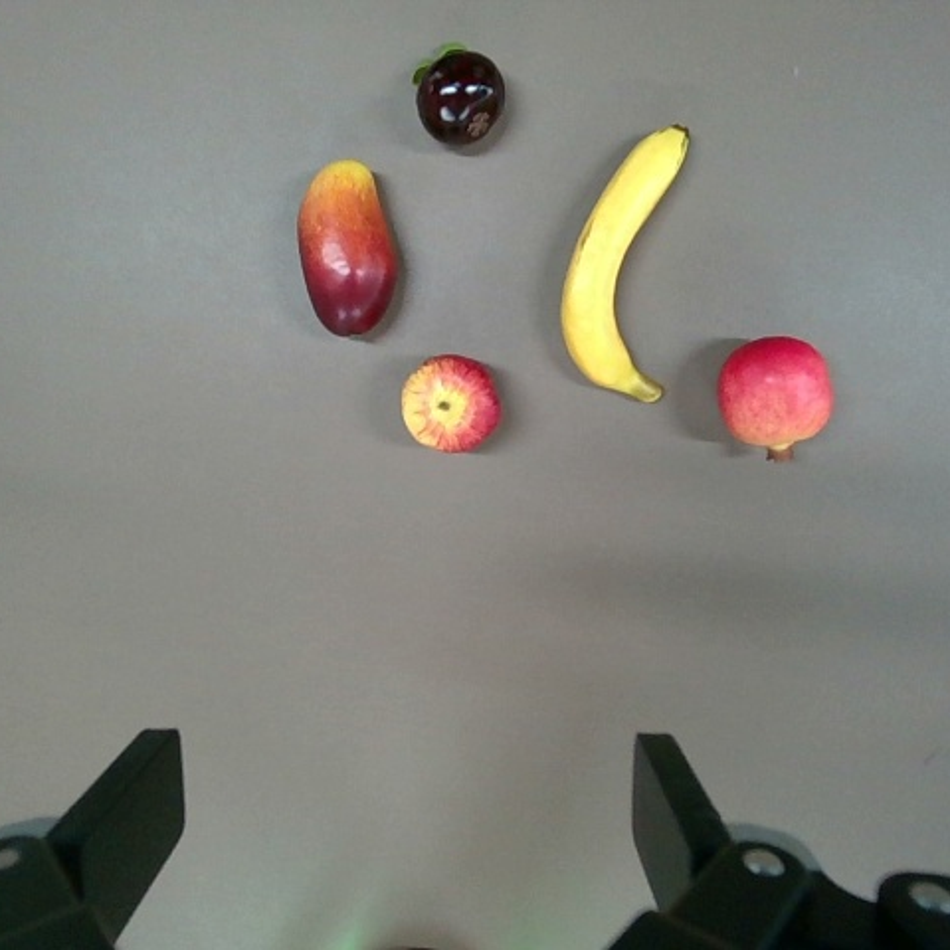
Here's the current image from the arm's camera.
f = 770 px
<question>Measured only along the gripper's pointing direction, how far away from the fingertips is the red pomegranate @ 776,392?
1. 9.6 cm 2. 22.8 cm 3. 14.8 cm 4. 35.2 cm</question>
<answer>4</answer>
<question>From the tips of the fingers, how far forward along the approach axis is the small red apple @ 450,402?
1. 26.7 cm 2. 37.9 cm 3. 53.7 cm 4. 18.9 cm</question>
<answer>2</answer>
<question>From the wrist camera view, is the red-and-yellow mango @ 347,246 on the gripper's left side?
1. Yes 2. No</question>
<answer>1</answer>
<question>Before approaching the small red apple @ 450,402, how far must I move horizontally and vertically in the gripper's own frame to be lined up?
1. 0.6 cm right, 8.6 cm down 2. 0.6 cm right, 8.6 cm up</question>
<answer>2</answer>
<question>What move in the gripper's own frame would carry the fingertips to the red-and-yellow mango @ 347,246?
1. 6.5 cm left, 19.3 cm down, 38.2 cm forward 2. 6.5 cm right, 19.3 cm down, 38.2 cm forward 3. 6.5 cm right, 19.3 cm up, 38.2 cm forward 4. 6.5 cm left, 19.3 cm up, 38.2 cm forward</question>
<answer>4</answer>
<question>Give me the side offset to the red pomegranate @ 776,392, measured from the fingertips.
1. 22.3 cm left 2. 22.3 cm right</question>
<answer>2</answer>
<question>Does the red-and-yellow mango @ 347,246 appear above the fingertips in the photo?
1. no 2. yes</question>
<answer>2</answer>
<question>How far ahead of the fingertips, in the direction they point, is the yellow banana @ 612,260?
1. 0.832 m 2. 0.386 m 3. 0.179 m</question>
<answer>2</answer>
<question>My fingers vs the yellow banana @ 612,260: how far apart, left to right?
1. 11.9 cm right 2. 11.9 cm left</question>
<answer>1</answer>
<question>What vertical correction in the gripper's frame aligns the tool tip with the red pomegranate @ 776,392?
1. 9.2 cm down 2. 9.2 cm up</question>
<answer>2</answer>
